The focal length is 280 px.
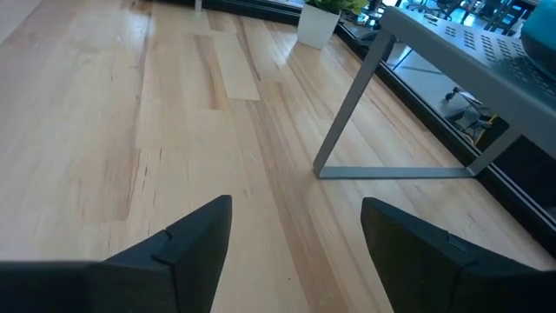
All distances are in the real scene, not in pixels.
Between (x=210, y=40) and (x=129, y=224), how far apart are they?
33.7 cm

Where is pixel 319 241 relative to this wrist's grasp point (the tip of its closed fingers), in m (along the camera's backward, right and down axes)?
(-0.113, 0.023, 0.046)

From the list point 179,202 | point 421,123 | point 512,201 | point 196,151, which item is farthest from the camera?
point 421,123

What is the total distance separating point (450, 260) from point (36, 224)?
0.219m

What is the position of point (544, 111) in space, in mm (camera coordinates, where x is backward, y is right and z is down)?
(-105, 99, -17)

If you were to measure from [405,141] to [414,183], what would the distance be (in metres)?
0.081

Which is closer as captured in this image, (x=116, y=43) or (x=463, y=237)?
(x=463, y=237)

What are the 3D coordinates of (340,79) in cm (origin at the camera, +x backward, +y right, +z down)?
(-46.0, 10.4, -12.7)

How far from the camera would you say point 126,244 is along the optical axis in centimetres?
18.1

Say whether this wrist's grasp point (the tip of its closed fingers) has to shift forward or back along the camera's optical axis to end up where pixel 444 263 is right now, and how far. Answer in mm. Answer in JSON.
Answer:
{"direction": "back", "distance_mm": 45}

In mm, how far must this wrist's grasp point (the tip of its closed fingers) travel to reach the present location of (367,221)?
24

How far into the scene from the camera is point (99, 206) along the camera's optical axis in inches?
7.68

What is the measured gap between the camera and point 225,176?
24.4cm

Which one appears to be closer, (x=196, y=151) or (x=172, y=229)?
(x=172, y=229)

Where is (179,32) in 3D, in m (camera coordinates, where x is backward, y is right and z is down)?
(-0.432, -0.148, -0.191)

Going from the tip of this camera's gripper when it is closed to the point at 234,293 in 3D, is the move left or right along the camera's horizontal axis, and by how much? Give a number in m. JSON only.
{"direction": "left", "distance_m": 0.037}

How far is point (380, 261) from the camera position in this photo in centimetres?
9.2

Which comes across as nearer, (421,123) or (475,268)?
(475,268)

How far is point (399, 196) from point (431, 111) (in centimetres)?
20.3

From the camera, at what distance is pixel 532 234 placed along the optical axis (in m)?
0.295

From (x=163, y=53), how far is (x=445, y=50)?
338 millimetres

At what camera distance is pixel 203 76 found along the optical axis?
1.168 feet

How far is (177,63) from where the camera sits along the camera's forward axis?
14.35 inches

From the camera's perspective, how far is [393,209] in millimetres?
94

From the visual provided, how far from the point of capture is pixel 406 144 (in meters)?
0.365

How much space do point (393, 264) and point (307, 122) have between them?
26.8 centimetres

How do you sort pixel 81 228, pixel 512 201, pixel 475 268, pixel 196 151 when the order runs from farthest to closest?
1. pixel 512 201
2. pixel 196 151
3. pixel 81 228
4. pixel 475 268
